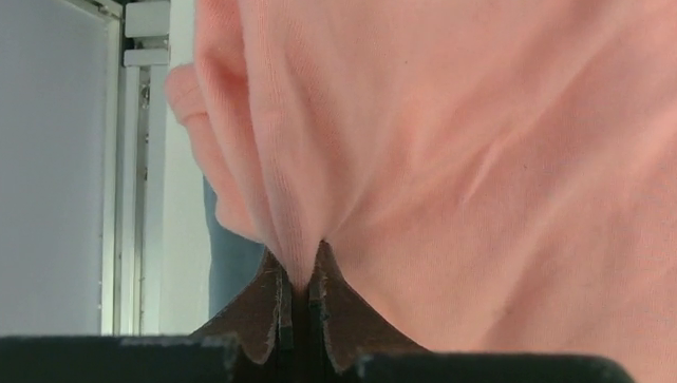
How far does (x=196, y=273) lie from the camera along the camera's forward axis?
0.26 m

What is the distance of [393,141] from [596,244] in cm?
9.3

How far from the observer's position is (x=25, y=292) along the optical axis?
25.9 centimetres

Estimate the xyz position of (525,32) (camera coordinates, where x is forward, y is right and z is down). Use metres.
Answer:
(0.184, 0.073, -0.062)

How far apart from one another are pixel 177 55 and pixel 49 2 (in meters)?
0.09

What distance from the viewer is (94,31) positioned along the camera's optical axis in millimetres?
297

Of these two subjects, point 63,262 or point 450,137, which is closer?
point 450,137

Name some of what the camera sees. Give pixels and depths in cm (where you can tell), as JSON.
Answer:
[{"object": "pink t-shirt", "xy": [484, 130], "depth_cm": 18.6}, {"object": "blue-grey tee", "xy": [230, 256]}, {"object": "metal rail", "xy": [130, 151], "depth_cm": 29.7}]

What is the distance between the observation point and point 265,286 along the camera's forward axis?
0.10 metres

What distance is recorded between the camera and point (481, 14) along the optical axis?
17.7 cm

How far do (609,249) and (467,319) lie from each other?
0.06 metres

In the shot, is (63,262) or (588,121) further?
(63,262)

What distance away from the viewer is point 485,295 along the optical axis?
0.18 metres

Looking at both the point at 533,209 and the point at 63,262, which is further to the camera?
the point at 63,262

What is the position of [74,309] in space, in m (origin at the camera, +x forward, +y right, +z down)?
(0.293, -0.178, 0.080)

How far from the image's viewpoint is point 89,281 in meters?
0.30

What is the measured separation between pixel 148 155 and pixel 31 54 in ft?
0.29

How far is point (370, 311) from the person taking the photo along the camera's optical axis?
0.09 metres
